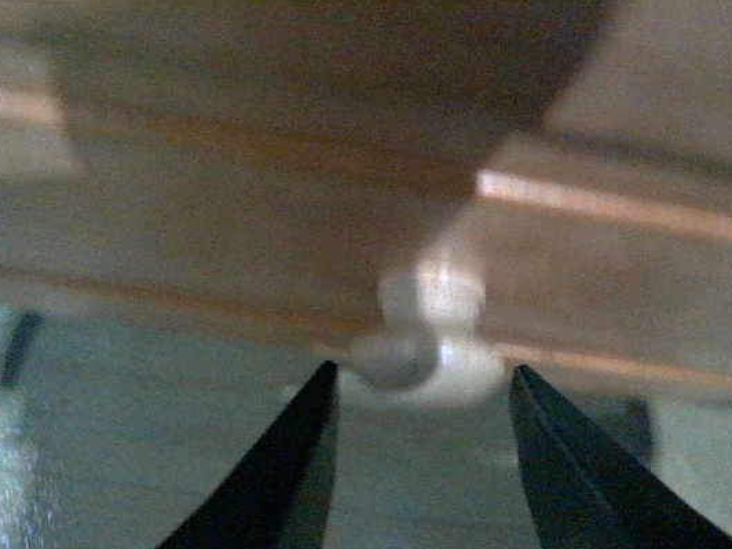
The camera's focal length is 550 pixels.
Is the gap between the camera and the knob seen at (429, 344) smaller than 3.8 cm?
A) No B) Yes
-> A
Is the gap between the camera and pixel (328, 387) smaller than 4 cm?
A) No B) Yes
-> A
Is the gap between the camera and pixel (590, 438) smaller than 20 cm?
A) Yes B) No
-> A
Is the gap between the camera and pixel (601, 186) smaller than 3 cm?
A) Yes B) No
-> B
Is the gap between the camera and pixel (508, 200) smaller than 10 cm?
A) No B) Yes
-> B
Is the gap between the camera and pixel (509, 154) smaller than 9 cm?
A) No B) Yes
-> B
